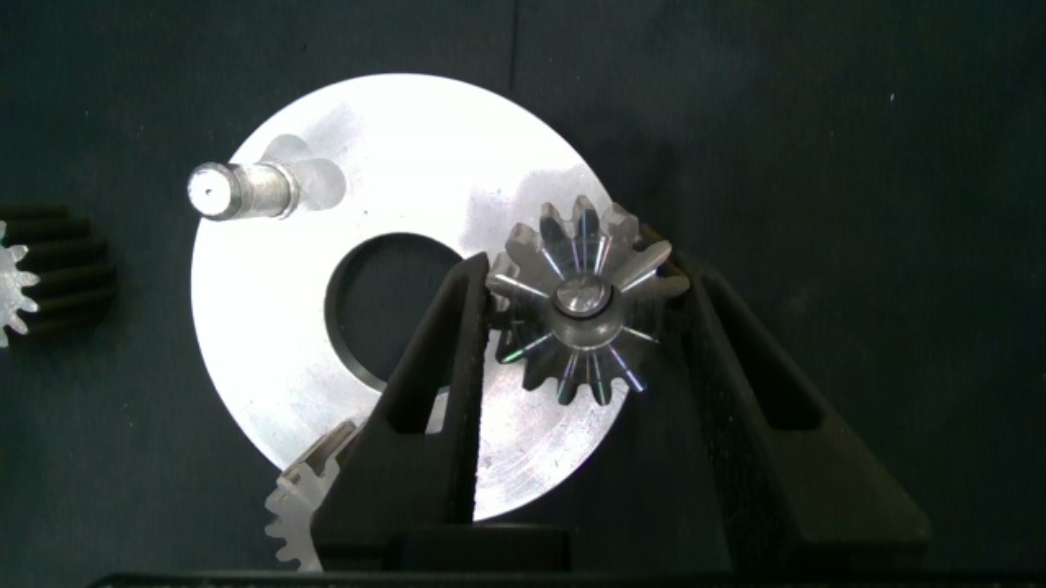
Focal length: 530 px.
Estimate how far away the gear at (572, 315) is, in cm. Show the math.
Real size ≈ 3.9 cm
Edge pixels: (543, 381), (620, 208)
Size in pixels = sqrt((620 - 543)^2 + (381 - 208)^2) = 189 px
Distance = focal length * real size / size in pixels = 530 * 3.9 / 189 = 10.9 cm
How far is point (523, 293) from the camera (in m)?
0.107
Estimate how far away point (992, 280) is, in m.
0.144
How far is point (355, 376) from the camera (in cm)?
16.2
